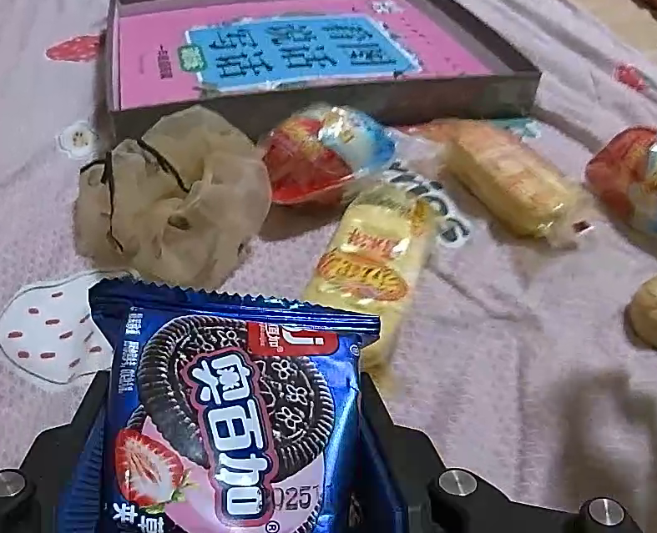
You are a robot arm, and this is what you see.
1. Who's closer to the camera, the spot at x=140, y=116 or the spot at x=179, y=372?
the spot at x=179, y=372
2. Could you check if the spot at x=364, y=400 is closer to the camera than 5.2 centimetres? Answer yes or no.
no
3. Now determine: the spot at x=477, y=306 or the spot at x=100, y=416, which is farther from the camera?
the spot at x=477, y=306
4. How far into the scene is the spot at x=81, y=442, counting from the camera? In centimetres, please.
8 centimetres
